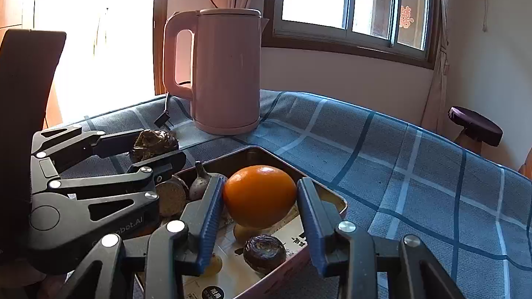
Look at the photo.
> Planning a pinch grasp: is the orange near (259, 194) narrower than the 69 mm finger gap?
Yes
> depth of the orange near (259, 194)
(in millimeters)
105
